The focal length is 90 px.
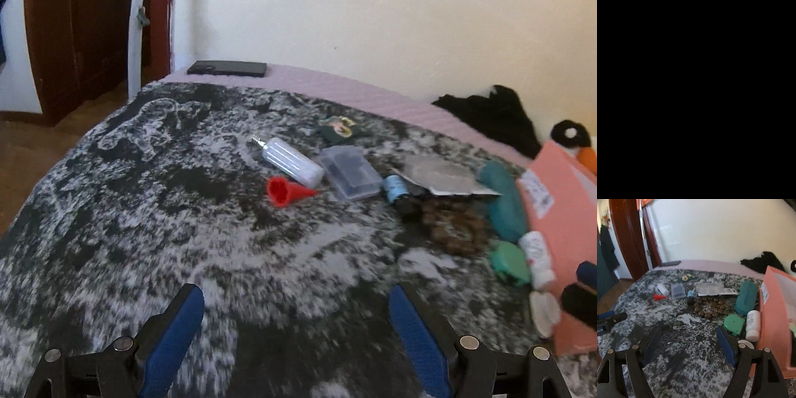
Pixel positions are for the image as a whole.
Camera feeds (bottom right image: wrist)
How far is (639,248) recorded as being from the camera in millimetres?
1280

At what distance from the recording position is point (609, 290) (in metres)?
1.633

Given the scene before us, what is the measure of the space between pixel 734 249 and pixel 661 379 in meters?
0.778

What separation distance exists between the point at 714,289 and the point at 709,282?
0.333 ft

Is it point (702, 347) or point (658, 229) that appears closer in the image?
point (702, 347)

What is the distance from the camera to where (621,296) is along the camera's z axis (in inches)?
17.59

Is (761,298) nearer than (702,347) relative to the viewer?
No

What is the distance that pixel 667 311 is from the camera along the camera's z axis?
31.9cm

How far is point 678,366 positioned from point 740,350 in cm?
18.6

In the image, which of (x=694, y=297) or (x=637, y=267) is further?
(x=637, y=267)

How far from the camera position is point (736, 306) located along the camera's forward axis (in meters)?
0.281

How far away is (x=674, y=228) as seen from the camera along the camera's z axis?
2.044 feet

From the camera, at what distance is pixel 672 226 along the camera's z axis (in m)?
0.611

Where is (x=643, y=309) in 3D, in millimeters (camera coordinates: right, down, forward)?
(-218, 43, 339)

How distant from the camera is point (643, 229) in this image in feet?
2.053

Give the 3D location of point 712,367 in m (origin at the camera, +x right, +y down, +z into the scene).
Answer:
(0.042, 0.162, 0.176)

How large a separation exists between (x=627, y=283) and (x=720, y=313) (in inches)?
80.72
